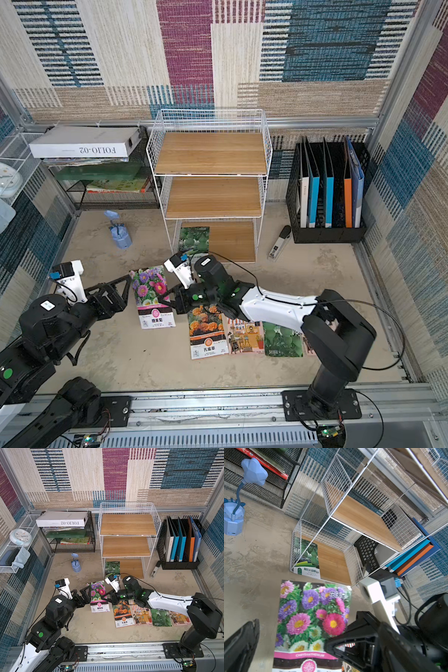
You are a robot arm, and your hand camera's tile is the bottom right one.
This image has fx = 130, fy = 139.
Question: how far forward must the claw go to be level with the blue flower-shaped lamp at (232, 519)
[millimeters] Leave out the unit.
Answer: 314

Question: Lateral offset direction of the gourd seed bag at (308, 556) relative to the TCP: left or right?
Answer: left

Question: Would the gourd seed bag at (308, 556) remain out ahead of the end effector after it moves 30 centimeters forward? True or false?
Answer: true

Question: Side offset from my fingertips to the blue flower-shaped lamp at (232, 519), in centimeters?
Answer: left: 25.0

